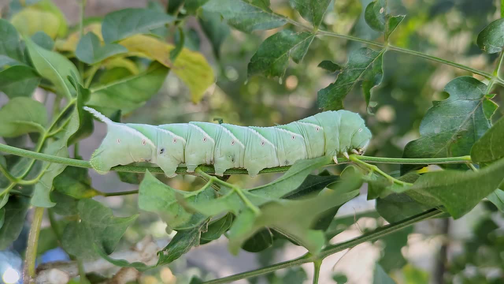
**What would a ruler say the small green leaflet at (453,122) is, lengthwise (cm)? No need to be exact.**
3

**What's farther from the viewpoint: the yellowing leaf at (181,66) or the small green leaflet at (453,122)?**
yellowing leaf

